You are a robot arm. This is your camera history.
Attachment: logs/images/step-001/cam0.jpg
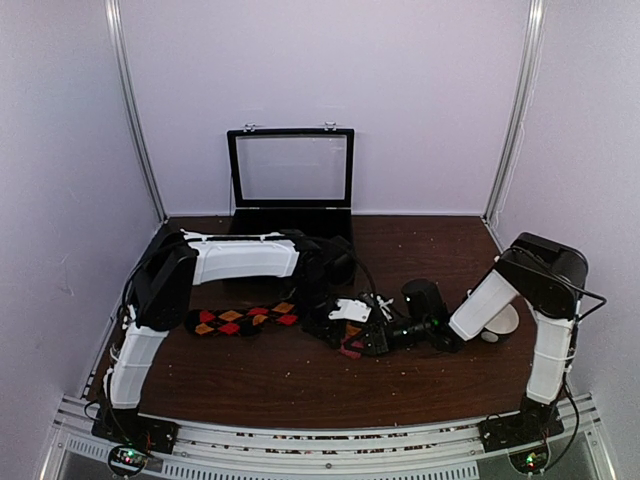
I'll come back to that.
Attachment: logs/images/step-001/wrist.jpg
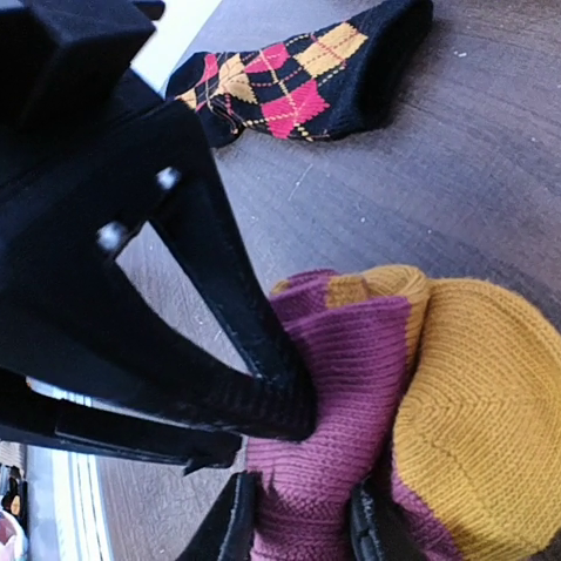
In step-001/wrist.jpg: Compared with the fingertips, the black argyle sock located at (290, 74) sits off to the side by 0.5 cm to the left.
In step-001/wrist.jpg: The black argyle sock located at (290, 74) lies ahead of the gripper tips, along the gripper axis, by 15.8 cm.
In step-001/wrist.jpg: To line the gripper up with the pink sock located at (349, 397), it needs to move 1.0 cm to the right.
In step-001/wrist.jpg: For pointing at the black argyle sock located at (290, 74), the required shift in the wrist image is up.
